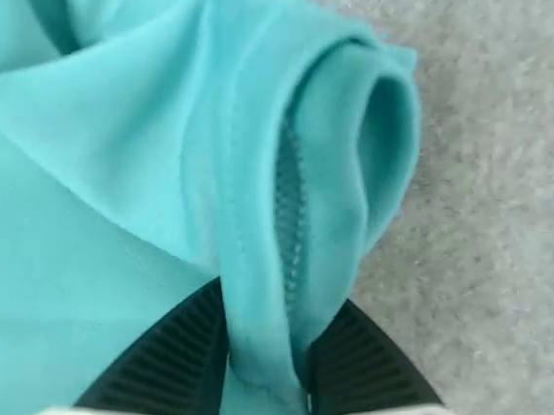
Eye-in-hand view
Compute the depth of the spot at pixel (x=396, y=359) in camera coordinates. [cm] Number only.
9.2

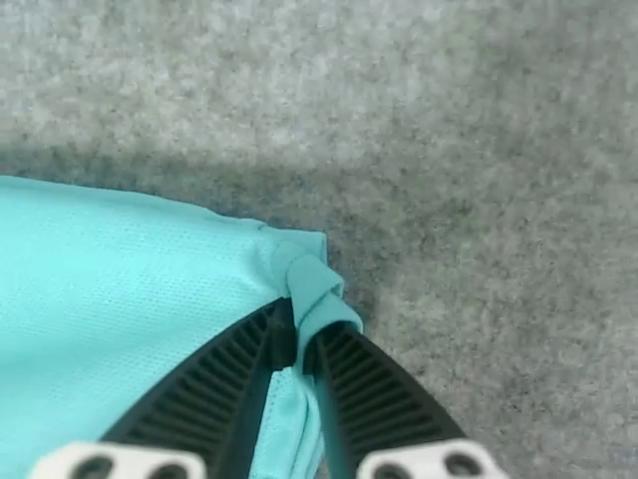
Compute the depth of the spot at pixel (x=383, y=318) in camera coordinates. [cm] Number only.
15.8

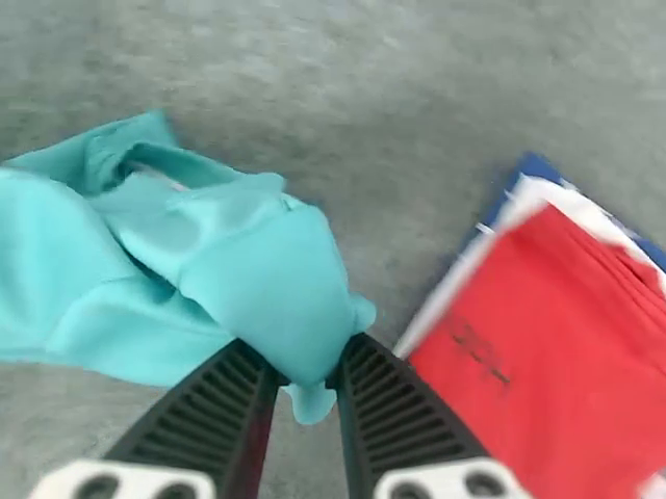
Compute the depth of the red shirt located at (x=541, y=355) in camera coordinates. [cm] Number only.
24.8

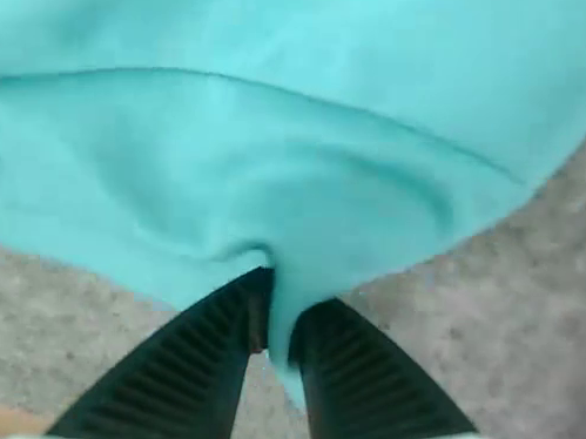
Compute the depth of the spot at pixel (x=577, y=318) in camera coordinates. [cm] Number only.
13.3

